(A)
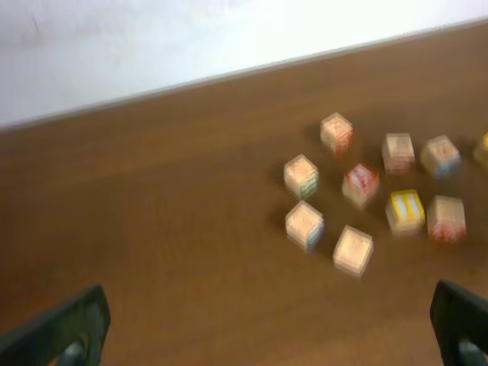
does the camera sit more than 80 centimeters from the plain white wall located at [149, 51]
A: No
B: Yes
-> A
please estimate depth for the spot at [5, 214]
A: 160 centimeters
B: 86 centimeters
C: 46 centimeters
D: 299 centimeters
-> C
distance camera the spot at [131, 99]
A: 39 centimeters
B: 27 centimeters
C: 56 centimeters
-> C
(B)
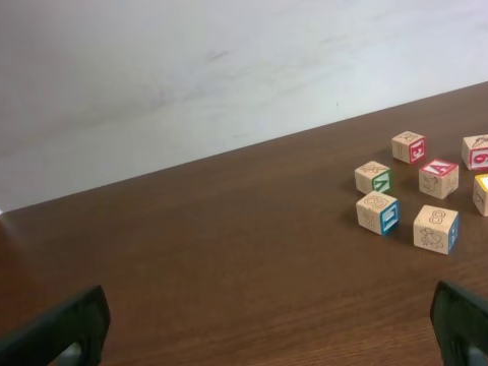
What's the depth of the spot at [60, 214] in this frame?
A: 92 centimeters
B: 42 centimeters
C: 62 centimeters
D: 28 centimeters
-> C
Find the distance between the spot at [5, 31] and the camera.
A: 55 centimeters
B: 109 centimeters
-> A
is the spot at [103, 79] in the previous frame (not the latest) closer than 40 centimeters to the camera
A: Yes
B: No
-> B
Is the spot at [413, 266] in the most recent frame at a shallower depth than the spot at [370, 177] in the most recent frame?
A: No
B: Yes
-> B
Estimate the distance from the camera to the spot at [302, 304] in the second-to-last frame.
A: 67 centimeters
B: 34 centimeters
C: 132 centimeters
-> B
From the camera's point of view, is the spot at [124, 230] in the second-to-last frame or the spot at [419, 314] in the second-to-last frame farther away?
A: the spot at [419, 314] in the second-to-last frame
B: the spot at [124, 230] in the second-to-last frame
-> B
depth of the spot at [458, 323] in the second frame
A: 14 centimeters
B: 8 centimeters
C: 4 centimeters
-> B
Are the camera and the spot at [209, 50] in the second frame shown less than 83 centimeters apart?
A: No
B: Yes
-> B
